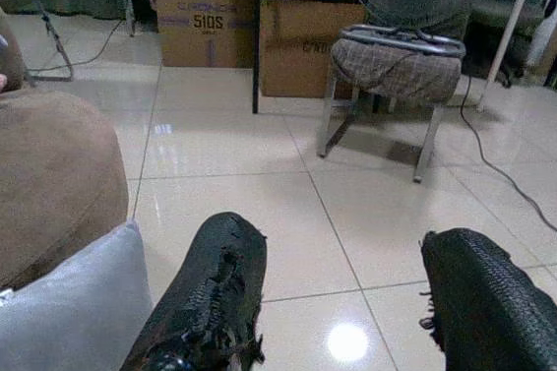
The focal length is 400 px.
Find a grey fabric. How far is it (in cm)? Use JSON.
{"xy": [390, 72], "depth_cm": 119.7}
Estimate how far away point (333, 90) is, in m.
1.311
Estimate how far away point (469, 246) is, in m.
0.083
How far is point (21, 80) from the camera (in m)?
0.899
